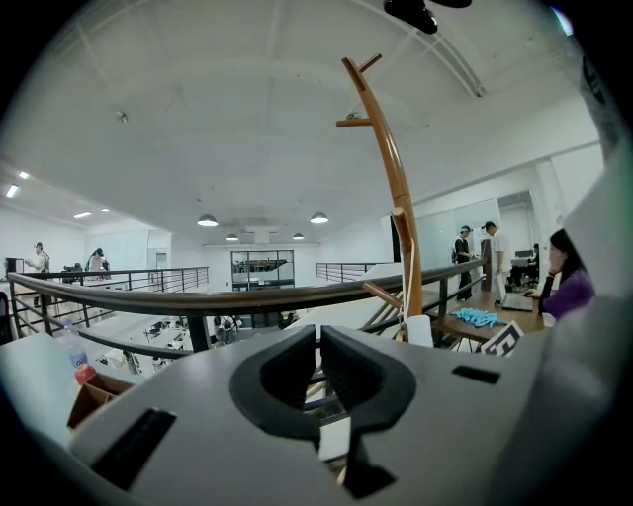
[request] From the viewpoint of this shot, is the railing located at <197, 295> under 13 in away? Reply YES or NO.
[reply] NO
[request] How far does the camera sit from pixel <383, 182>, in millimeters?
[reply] 3456 mm
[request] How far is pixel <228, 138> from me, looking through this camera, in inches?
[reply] 90.1 in
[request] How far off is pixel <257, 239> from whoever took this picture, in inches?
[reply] 237.6 in
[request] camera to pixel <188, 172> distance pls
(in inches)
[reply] 108.4 in
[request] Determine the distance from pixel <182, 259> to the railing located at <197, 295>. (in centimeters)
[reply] 638.8 cm
